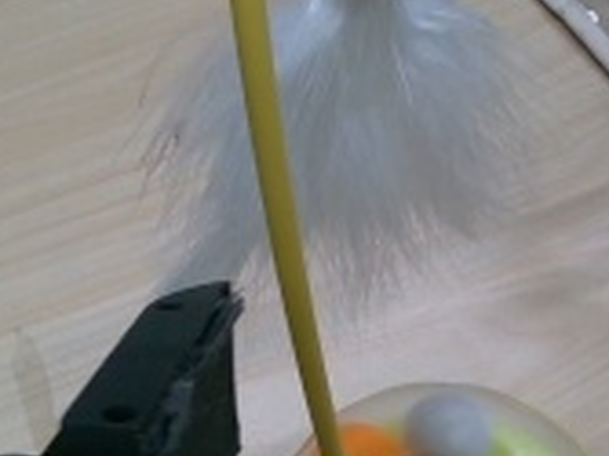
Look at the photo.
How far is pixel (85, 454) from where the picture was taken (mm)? 70 millimeters
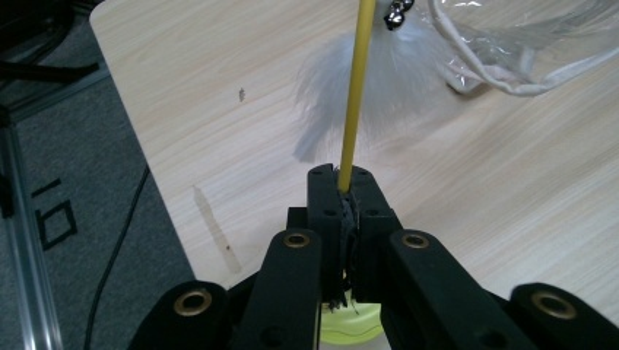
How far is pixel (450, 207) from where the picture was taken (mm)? 266 millimeters
